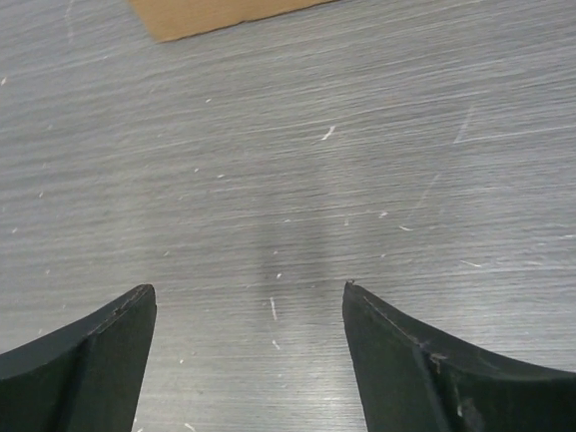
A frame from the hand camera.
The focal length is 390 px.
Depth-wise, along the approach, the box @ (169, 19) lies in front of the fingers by 0.25 m.
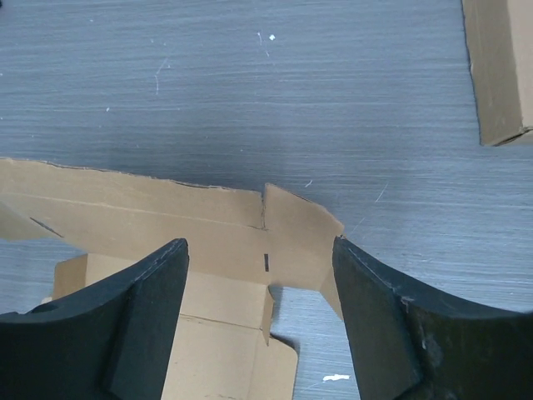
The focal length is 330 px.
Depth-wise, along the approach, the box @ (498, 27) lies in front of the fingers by 0.30 m.
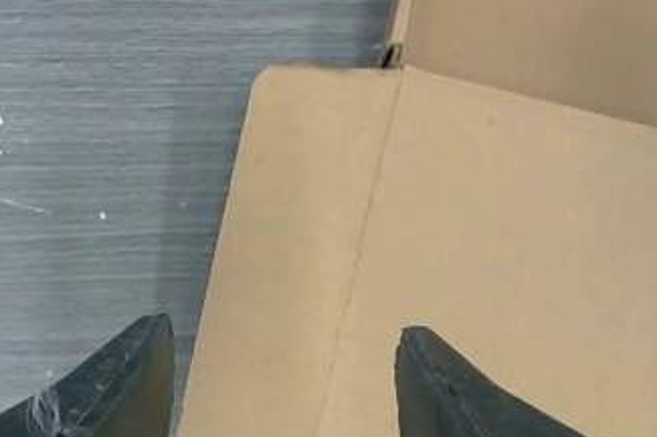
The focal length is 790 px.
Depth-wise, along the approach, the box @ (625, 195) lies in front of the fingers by 0.13 m.
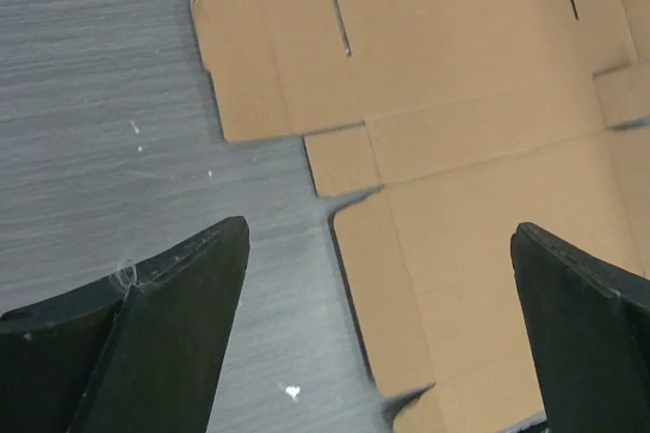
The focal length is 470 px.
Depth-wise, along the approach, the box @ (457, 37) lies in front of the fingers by 0.30 m.
